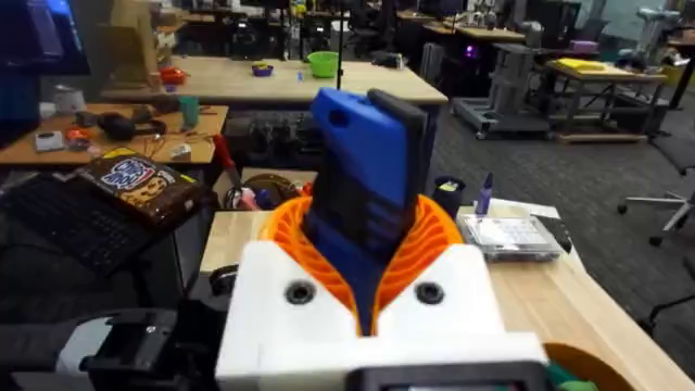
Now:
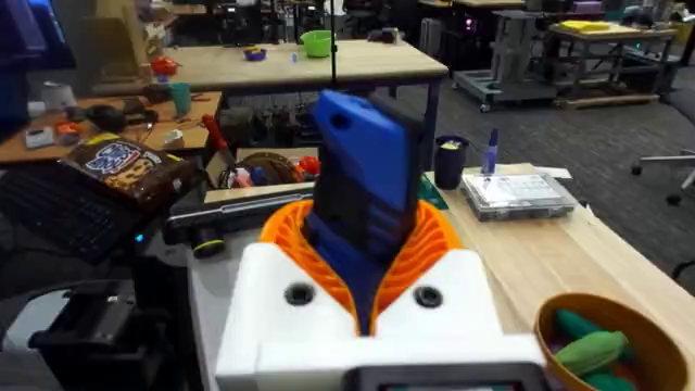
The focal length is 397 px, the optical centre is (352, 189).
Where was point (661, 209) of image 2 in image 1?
[643, 249]
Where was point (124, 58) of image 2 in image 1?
[134, 65]
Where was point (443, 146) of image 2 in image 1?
[441, 186]
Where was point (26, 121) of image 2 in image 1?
[36, 123]
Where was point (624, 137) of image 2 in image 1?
[612, 175]
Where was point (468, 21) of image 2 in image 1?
[469, 47]
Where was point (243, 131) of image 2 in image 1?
[244, 142]
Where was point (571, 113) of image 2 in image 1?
[563, 147]
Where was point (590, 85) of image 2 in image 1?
[582, 121]
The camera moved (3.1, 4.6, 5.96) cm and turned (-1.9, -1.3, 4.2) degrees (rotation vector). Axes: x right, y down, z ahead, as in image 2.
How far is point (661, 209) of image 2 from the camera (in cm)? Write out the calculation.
Match in image 1: (643, 249)
Lens distortion: small
Without the rotation = (643, 249) rotated by (1.9, 1.3, -4.2) degrees = (659, 214)
Parallax in y = 214 - 209 = 5 px, too small to triangulate
Estimated depth ≈ 286.2 cm
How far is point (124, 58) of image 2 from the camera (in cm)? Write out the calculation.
Match in image 1: (134, 65)
Lens distortion: small
Without the rotation = (134, 65) rotated by (1.9, 1.3, -4.2) degrees = (135, 68)
Parallax in x = 135 - 124 = 11 px
Pixels from centre = 135 - 352 = -217 px
Depth = (focal length * move right - pixels from centre * move ahead) / parallax = (397 * 3.1 - (-217) * 5.96) / 11 = (1230.7 - (-1293.32)) / 11 = 2524.02 / 11 = 229.5 cm
